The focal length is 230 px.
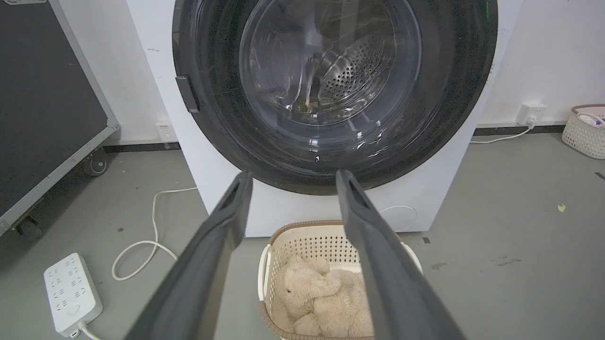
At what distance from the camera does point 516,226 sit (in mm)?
675

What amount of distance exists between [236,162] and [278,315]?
31.1 centimetres

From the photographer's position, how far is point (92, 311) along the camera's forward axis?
20.97 inches

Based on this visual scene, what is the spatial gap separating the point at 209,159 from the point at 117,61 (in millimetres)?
771

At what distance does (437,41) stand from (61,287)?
1026 millimetres

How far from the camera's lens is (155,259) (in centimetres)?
66.2

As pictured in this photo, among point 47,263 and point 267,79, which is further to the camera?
point 47,263

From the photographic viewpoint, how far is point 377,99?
1.517ft

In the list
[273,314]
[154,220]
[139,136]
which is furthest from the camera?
[139,136]

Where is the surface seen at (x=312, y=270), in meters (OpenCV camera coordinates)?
(0.023, 0.219, 0.475)

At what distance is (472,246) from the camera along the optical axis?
0.641 metres

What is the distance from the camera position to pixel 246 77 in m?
0.414

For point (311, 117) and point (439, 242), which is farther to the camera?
point (439, 242)

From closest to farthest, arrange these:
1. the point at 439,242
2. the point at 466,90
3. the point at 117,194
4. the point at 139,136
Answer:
the point at 466,90
the point at 439,242
the point at 117,194
the point at 139,136

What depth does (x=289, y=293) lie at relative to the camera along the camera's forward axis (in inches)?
18.35

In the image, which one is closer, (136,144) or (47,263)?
(47,263)

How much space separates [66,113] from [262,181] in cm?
87.9

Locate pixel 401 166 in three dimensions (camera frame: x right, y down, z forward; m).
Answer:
(0.198, 0.004, 0.452)

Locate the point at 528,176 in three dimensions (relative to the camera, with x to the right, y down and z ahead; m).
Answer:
(0.866, 0.042, 0.839)

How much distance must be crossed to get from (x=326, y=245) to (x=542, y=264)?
0.586 m

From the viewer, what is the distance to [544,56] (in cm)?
85.6

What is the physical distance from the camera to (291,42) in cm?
39.9

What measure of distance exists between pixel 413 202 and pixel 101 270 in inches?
35.08
